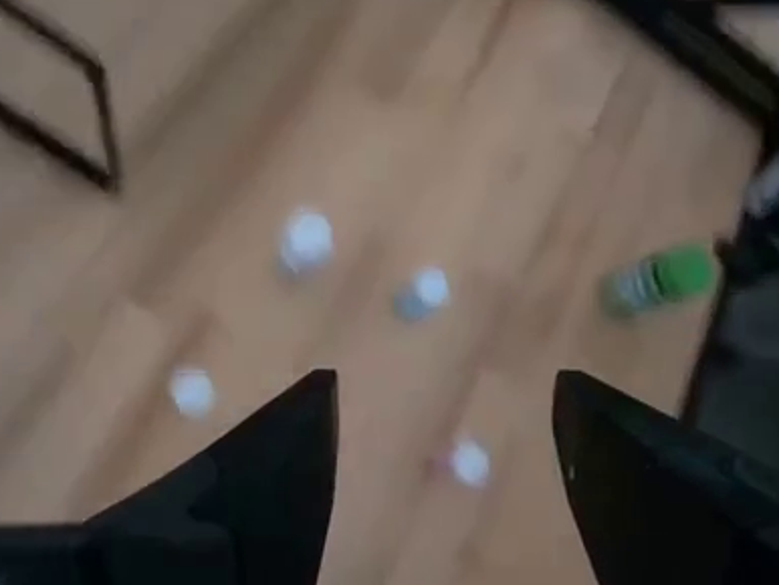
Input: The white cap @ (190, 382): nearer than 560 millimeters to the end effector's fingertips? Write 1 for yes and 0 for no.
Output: 1
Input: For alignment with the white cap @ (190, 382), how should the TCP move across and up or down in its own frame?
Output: 141 millimeters left, 143 millimeters down
